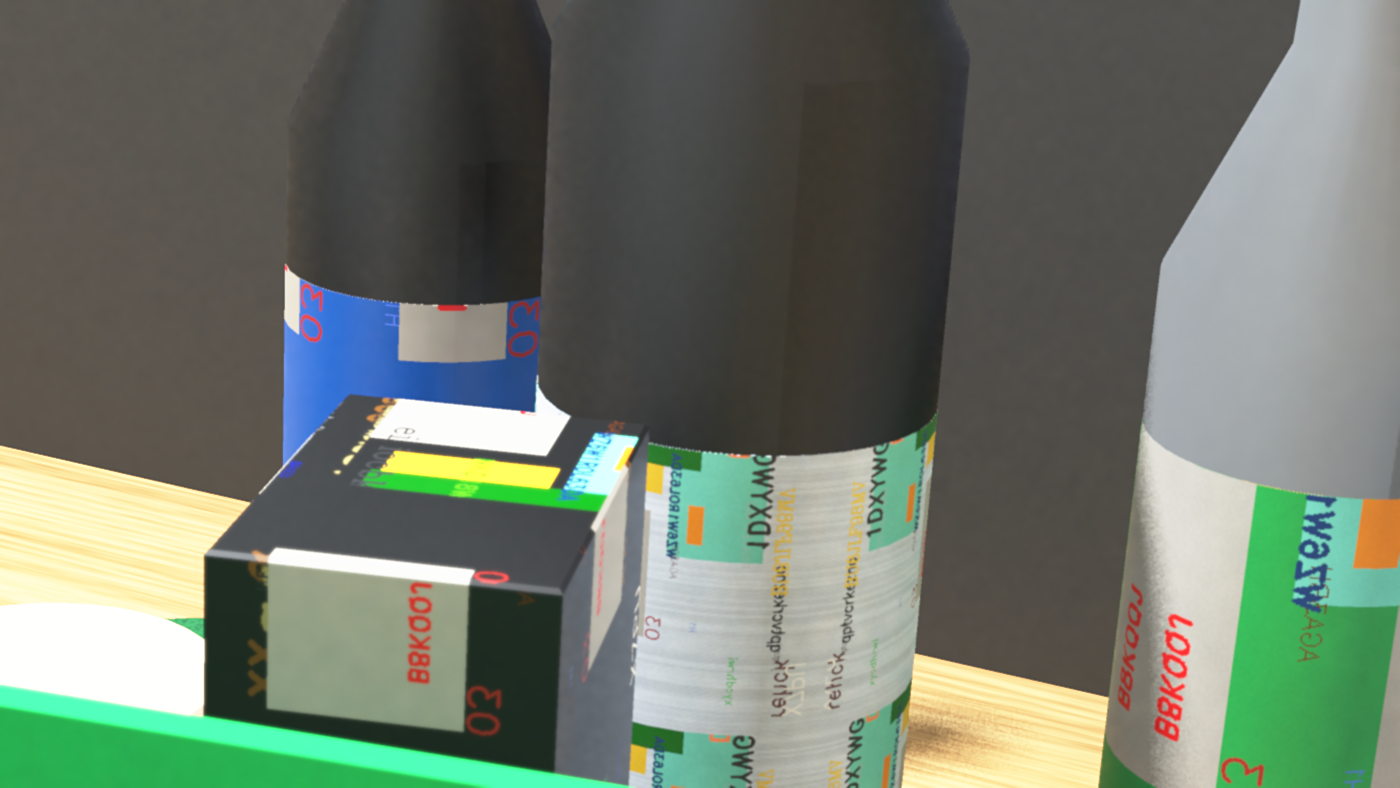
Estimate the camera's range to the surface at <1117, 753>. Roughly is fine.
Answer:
The distance between the lens and the surface at <1117, 753> is 23 inches.
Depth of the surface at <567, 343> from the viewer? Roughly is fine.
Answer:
The surface at <567, 343> is at a depth of 21 inches.
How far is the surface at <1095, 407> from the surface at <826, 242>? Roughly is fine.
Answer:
The surface at <1095, 407> and the surface at <826, 242> are 11 inches apart.
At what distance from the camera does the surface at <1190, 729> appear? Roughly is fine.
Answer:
The distance from the camera to the surface at <1190, 729> comes out to 22 inches.
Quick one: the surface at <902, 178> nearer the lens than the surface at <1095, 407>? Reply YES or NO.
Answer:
YES
